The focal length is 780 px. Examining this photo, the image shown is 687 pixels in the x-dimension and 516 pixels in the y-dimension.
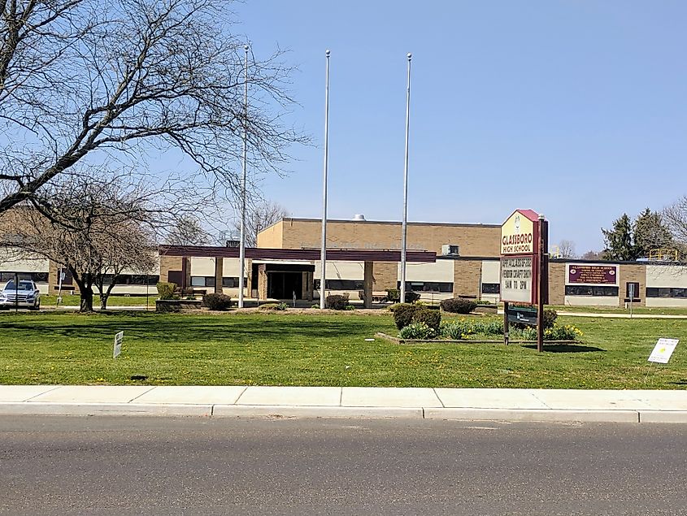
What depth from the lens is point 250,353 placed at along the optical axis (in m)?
17.3

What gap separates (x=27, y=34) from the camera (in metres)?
20.8

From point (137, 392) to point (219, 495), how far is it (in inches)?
223

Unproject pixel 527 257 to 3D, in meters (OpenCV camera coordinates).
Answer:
(4.34, -0.02, 18.33)

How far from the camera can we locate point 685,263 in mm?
41750

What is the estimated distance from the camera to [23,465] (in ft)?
24.5

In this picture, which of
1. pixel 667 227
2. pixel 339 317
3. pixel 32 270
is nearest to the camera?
pixel 339 317

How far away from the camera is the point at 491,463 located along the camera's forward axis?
25.6 feet

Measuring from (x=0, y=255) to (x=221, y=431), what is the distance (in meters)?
40.6

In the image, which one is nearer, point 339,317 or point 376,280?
point 339,317

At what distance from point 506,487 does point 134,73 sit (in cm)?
1854

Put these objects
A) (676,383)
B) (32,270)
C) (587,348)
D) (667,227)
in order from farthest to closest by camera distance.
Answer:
(32,270), (667,227), (587,348), (676,383)

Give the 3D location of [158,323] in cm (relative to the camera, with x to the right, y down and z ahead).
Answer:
(-673, 240, 2825)

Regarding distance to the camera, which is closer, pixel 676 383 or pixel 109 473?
pixel 109 473

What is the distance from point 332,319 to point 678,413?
22.4 meters

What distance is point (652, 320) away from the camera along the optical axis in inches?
1476

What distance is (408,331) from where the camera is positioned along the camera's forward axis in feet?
65.6

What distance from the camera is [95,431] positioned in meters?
9.30

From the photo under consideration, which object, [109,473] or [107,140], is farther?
[107,140]

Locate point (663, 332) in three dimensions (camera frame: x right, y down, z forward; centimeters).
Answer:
(1107, 259, 2684)

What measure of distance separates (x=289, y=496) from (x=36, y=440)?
3705 millimetres

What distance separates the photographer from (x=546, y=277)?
17828mm

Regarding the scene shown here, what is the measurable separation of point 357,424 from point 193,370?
5.04 metres
